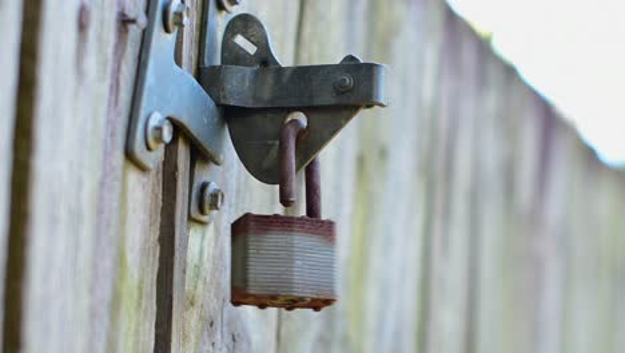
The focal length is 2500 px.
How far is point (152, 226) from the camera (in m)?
0.895
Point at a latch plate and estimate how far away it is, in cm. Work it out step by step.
Pixel: (283, 95)
Opposite edges: (202, 84), (385, 104)
Apparent span = √((385 − 202)² + (104 − 84)²) = 184 px
Real span ≈ 7.0 cm
Depth = focal length × real span / apparent span = 2500 × 7.0 / 184 = 95.1 cm
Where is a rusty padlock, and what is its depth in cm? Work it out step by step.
Pixel: (286, 242)
Opposite edges: (278, 306), (302, 114)
Apparent span = √((302 − 278)² + (306 − 114)²) = 193 px
Real span ≈ 7.0 cm
Depth = focal length × real span / apparent span = 2500 × 7.0 / 193 = 90.7 cm
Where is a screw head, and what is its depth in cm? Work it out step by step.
Pixel: (158, 131)
Opposite edges: (155, 149), (159, 112)
Apparent span = √((159 − 155)² + (149 − 112)²) = 37 px
Real span ≈ 1.3 cm
Depth = focal length × real span / apparent span = 2500 × 1.3 / 37 = 87.8 cm
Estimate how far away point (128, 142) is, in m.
0.856
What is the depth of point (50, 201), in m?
0.760
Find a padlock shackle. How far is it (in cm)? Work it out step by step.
Pixel: (289, 158)
Opposite edges: (285, 206), (293, 114)
Apparent span = √((293 − 285)² + (206 − 114)²) = 92 px
Real span ≈ 3.4 cm
Depth = focal length × real span / apparent span = 2500 × 3.4 / 92 = 92.4 cm
